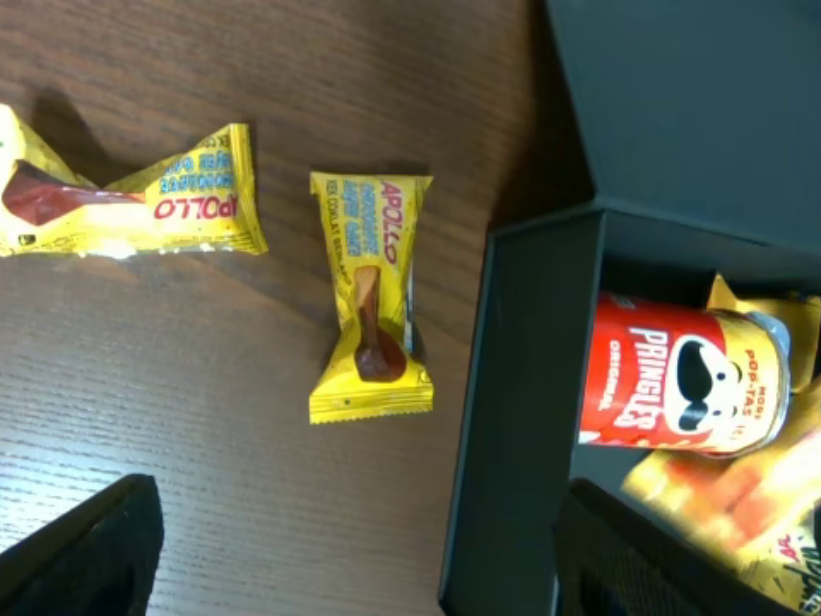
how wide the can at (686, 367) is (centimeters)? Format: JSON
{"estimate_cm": 5.7}
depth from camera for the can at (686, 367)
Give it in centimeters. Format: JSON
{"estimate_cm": 21.1}
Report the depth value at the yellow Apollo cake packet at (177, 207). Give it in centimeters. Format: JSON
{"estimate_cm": 20.7}
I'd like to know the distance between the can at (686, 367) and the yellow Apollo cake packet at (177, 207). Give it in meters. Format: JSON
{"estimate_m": 0.202}
